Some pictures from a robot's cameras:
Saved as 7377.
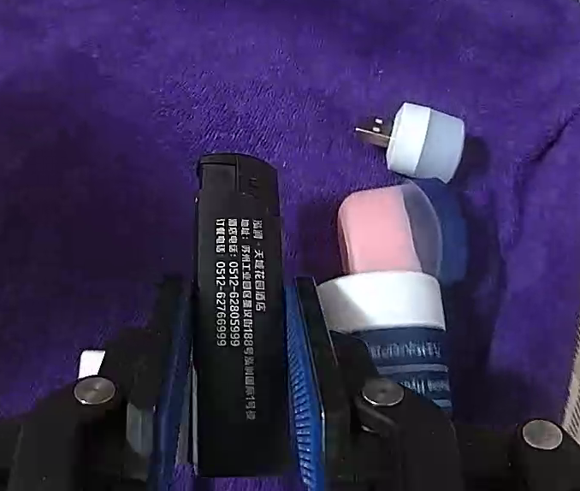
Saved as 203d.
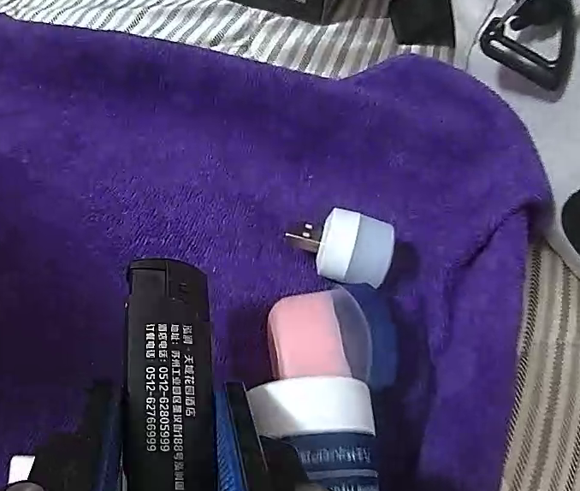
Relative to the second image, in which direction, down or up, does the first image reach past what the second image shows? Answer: down
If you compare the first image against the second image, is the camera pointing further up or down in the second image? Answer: up
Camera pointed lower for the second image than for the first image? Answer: no
